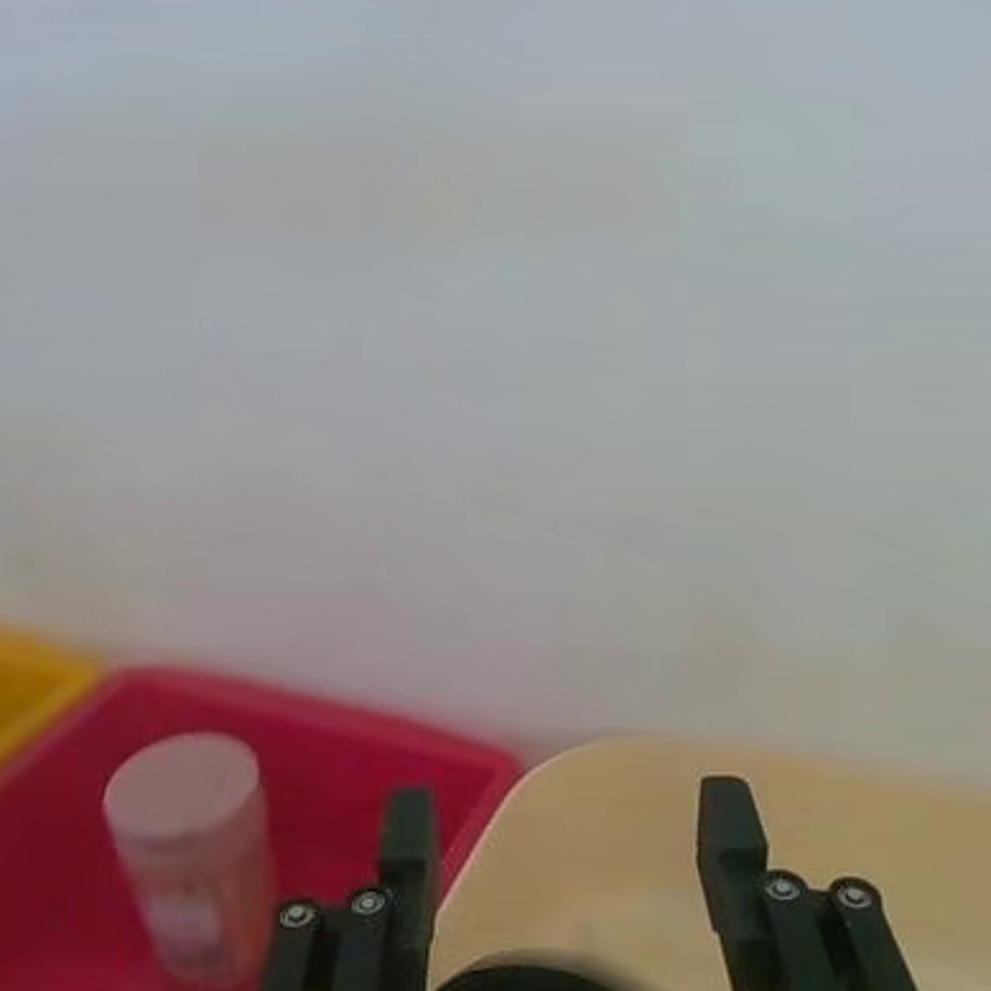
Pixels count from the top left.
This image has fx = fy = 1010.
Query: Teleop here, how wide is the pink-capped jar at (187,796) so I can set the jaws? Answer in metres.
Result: 0.04
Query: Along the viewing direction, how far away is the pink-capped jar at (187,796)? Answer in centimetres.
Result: 32
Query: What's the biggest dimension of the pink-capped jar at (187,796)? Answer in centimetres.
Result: 9
